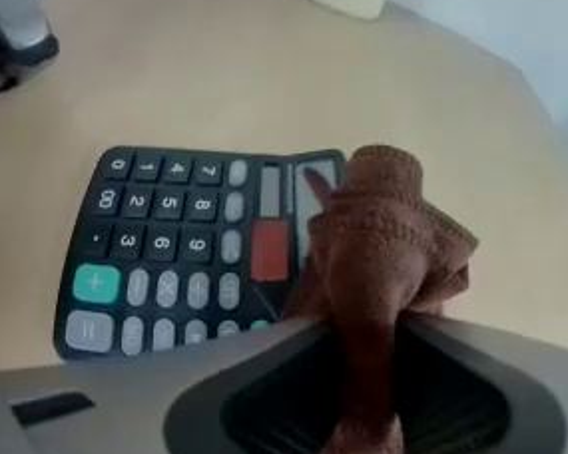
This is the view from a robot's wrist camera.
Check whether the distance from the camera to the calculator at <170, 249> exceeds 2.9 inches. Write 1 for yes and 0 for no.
1

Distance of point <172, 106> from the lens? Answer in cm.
~21.5 centimeters.

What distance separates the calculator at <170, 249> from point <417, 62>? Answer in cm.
~37.8 centimeters.

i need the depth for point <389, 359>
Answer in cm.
~9.5 centimeters.

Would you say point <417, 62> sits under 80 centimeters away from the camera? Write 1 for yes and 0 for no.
1

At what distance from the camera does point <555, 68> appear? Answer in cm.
~48.2 centimeters.

